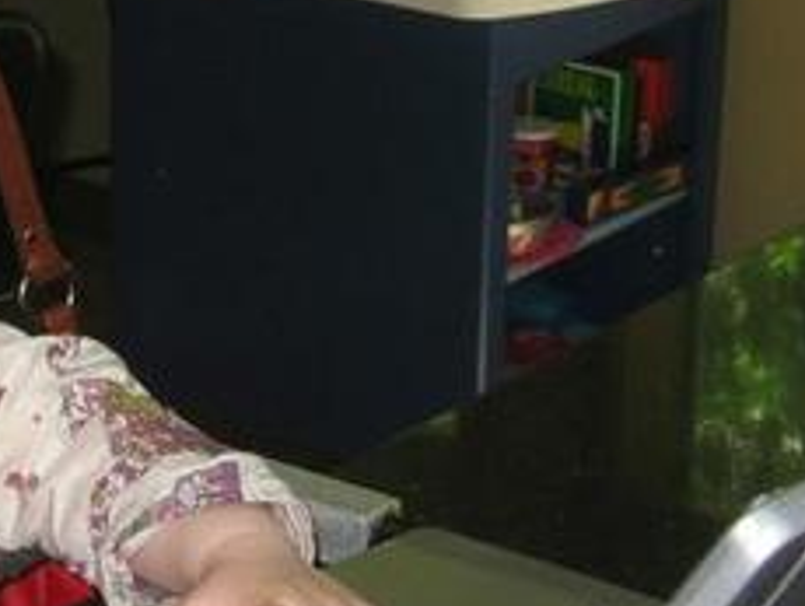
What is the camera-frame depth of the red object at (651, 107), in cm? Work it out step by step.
Edges: (653, 53), (656, 158)
True size across the line of sight ≈ 10.9 cm
Size in pixels = √((656 - 653)² + (158 - 53)²) = 105 px
Focal length ≈ 2970 px
Depth = focal length · true size / size in pixels = 2970 · 10.9 / 105 = 308.3 cm
